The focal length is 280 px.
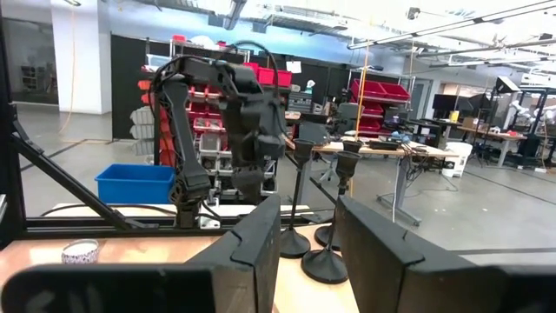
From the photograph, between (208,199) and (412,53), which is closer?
(208,199)

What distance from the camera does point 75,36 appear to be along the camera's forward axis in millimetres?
4933

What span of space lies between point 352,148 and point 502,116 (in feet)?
23.475

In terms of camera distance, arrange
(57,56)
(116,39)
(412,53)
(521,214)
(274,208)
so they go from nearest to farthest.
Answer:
(274,208)
(521,214)
(116,39)
(57,56)
(412,53)

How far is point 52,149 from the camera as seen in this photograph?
370.9cm

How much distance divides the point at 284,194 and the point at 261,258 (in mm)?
3212

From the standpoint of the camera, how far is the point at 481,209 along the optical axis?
3576 mm

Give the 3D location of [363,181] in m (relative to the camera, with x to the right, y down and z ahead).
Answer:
(1.241, 0.340, 4.132)

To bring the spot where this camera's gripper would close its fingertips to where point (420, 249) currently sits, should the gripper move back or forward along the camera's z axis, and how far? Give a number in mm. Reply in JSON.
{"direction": "back", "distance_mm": 45}

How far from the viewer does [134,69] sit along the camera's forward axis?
14.360ft

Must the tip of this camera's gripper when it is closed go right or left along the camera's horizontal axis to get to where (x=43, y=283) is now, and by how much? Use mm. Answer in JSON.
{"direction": "left", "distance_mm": 41}

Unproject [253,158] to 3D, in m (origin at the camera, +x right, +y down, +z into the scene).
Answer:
(-0.048, 0.001, 0.516)

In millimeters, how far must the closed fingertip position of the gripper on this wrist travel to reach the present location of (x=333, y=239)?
372

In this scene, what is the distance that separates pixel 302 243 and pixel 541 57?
763.0cm

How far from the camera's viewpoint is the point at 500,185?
4732 mm

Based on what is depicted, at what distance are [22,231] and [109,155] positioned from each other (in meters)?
3.719

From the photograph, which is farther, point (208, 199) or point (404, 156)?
point (404, 156)

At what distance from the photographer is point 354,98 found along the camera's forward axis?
5103mm

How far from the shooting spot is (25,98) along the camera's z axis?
16.622 feet

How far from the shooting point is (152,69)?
8.550 ft

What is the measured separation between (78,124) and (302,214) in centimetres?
548.2

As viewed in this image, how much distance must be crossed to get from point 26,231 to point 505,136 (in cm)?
743.2

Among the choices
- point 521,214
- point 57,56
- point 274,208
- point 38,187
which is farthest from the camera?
point 57,56

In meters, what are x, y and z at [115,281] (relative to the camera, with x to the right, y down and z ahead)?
(-0.021, 0.016, 0.035)

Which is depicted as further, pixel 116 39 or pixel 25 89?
pixel 25 89

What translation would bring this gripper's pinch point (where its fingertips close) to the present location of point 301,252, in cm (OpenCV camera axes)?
(2.1, 12.0, 30.4)

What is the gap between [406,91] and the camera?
218.17 inches
